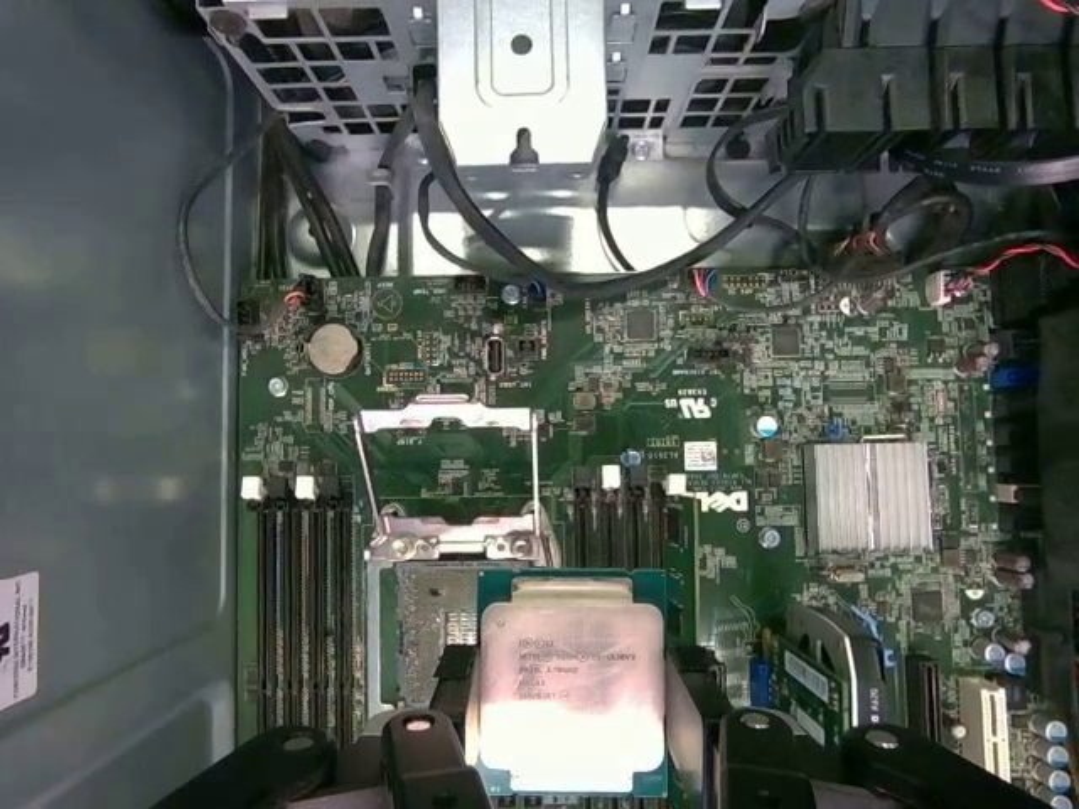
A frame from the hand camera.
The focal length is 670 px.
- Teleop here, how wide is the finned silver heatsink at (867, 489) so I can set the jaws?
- Around 4.7 centimetres, I'd say.
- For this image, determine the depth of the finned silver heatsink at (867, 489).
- Roughly 25.5 centimetres.
